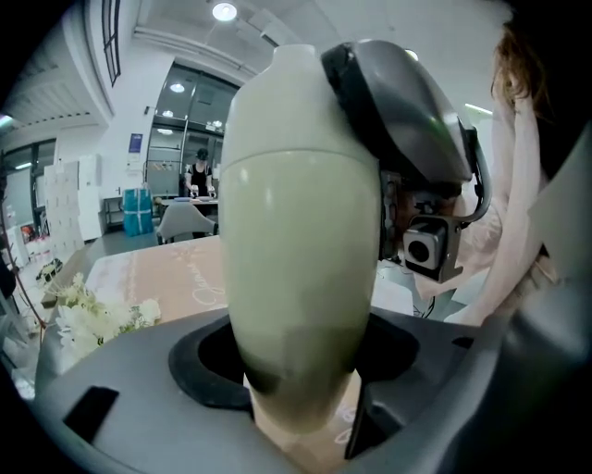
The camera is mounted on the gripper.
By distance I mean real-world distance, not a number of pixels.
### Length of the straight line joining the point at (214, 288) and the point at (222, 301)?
4.6 centimetres

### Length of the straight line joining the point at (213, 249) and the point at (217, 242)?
6.6 centimetres

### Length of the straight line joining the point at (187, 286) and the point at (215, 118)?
521.1 centimetres

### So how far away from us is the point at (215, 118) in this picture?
314.8 centimetres

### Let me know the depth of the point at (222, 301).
24.1 centimetres

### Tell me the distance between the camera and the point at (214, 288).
26.9 centimetres

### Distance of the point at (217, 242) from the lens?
48.9 centimetres

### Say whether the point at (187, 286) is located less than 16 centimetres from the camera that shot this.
No

